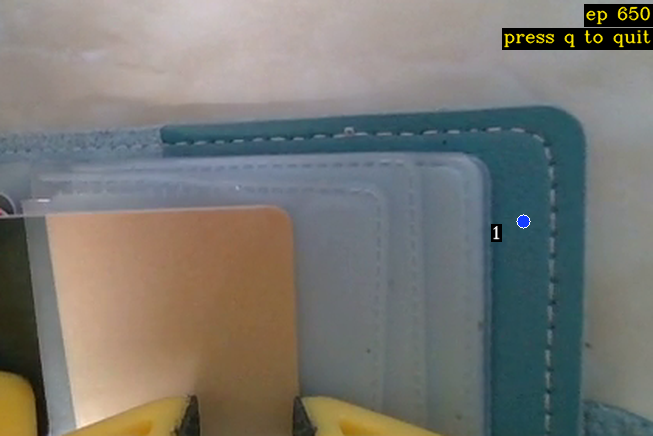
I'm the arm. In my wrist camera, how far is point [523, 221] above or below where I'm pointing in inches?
Up: 1.4 inches
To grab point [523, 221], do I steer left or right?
Right
